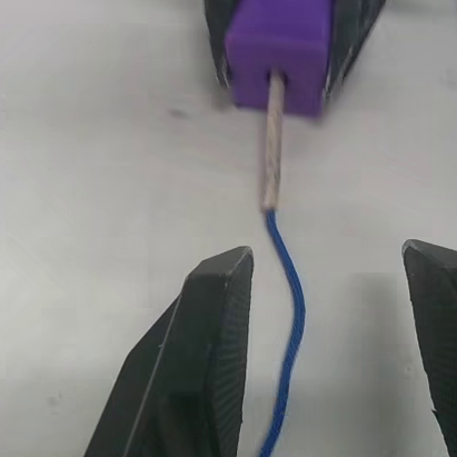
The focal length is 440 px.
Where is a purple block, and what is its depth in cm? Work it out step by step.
Pixel: (279, 30)
Edges: (226, 37), (329, 52)
Size in pixels = sqrt((329 - 226)**2 + (52 - 37)**2) = 104 px
Actual size ~ 3.2 cm
Depth = focal length * actual size / size in pixels = 440 * 3.2 / 104 = 13.5 cm
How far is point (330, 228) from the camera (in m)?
0.134
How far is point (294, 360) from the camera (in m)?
0.113
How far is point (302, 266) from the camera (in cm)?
12.7
